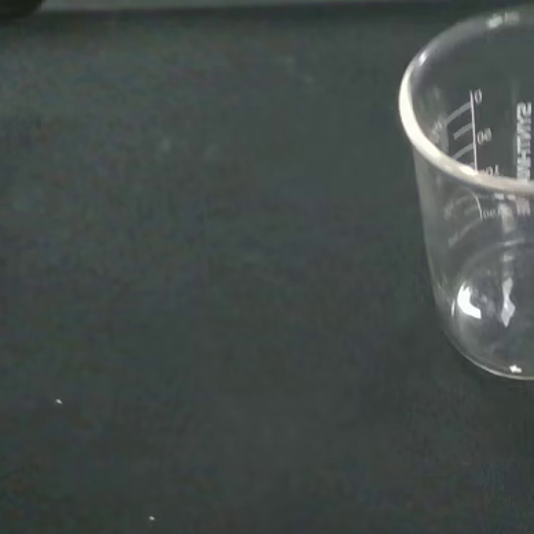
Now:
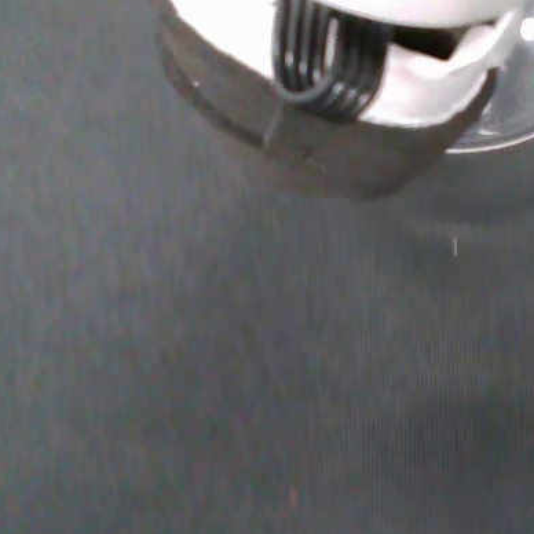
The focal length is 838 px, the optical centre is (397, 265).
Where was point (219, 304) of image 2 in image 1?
[369, 397]
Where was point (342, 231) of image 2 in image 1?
[438, 358]
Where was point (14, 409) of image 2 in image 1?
[260, 449]
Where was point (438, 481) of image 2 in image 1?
[485, 507]
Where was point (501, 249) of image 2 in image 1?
[528, 378]
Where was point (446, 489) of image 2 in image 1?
[489, 512]
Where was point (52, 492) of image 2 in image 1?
[284, 496]
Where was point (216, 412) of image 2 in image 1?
[369, 460]
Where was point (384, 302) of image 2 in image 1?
[461, 404]
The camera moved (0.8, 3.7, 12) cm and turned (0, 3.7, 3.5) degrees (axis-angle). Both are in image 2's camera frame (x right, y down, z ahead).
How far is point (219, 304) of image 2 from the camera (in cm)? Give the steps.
In image 1: (369, 397)
Lens distortion: small
Corrected for the turn = (369, 397) rotated by (0, -3.7, -3.5) degrees = (323, 401)
Parallax in x = 323 - 219 = 104 px
Pixels from centre = 323 - 397 = -74 px
Depth = (focal length · move right - pixels from centre · move ahead) / parallax = (838 · 0.8 - (-74) · 12) / 104 = (670.4 - (-888)) / 104 = 1558.4 / 104 = 15.0 cm
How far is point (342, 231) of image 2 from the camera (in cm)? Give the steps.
In image 1: (438, 358)
Lens distortion: small
Corrected for the turn = (438, 358) rotated by (0, -3.7, -3.5) degrees = (389, 357)
Parallax in y = 357 - 231 = 126 px
Pixels from centre = 357 - 265 = 92 px
Depth = (focal length · move down - pixels from centre · move ahead) / parallax = (838 · 3.7 - 92 · 12) / 126 = (3100.6 - 1104) / 126 = 1996.6 / 126 = 15.8 cm
